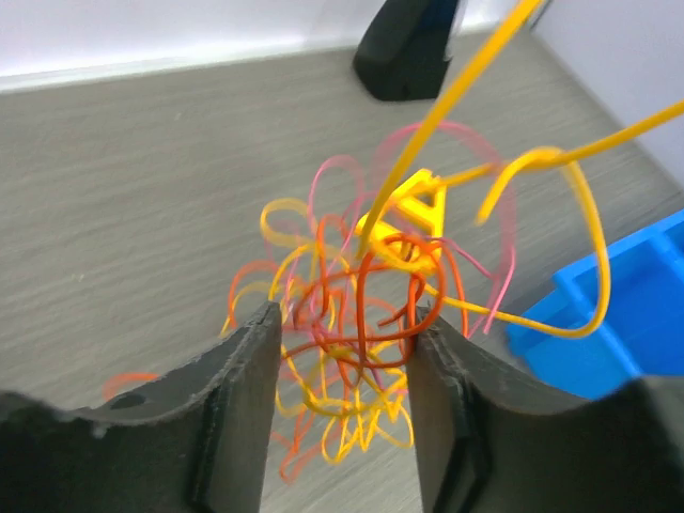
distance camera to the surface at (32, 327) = 36.3 cm
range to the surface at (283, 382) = 39.3 cm
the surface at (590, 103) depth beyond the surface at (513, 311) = 27.6 cm
